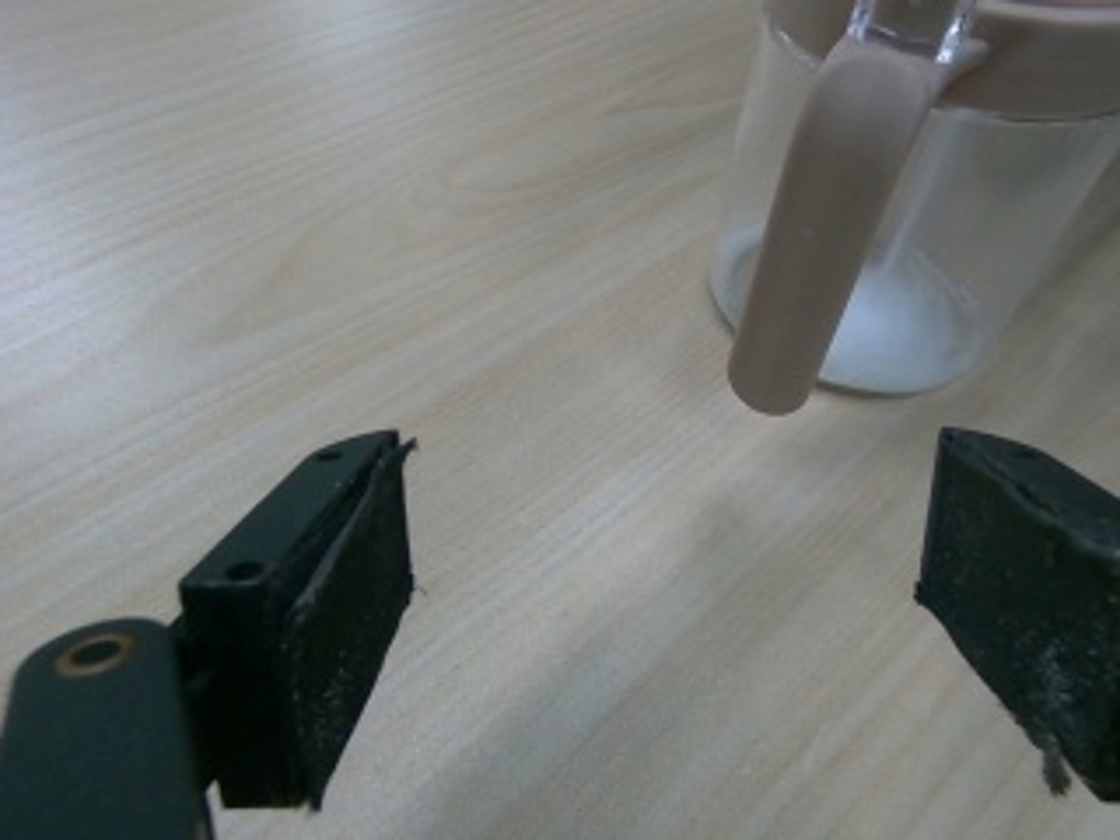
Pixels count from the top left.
Question: How far does the beige handle at x=880, y=82 extend at its longest? In cm, please.
Answer: 6.7 cm

Question: Please work out how wide the beige handle at x=880, y=82 is. In cm, please.
Answer: 1.7 cm

Question: What's the depth to the beige handle at x=880, y=82? In cm, please.
Answer: 11.2 cm

